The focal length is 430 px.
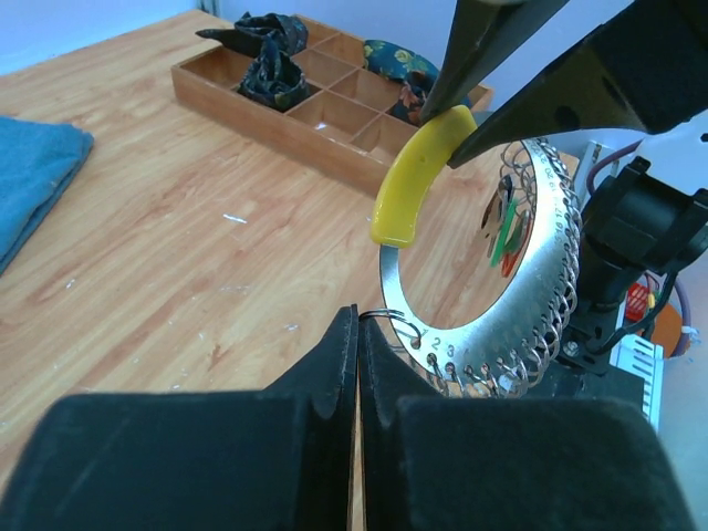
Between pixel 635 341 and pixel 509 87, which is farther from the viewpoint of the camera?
pixel 509 87

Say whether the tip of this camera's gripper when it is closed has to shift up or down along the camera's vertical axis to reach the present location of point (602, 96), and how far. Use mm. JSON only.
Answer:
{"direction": "up", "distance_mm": 56}

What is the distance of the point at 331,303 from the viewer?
1.287ft

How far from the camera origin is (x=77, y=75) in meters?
0.58

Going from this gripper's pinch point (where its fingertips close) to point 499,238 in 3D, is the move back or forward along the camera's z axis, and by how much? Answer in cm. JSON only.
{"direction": "forward", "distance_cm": 8.2}

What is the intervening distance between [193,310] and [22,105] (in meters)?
0.39

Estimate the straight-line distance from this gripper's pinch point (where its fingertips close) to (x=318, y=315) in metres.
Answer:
0.24

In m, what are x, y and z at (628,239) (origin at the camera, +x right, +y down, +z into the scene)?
(0.210, -0.023, 0.336)

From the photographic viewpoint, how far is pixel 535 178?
0.20m

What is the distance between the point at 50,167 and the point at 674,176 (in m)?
0.55

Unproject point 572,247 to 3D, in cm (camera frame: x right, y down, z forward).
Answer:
(9.4, -1.0, 19.1)

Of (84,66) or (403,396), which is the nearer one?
(403,396)

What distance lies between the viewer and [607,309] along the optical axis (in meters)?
0.41

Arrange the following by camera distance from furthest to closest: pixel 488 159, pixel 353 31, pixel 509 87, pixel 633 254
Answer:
pixel 353 31 > pixel 509 87 > pixel 488 159 > pixel 633 254

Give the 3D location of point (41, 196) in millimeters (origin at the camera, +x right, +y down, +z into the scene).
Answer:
(-300, -69, 401)

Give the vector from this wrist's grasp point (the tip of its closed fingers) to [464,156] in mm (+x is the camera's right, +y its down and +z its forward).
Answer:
(41, -63, 21)

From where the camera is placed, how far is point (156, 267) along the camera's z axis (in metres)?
0.39

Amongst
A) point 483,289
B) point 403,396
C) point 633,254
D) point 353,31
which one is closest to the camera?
point 403,396

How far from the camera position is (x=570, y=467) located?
0.103 ft

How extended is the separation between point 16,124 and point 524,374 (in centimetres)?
55.5

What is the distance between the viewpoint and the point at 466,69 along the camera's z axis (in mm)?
140

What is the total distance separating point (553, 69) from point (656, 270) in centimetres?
30.5

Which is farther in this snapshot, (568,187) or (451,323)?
(451,323)

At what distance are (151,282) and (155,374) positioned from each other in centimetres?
9.2

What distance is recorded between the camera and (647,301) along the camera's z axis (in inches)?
17.27

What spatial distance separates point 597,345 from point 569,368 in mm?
36

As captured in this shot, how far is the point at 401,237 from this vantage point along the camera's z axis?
158 mm
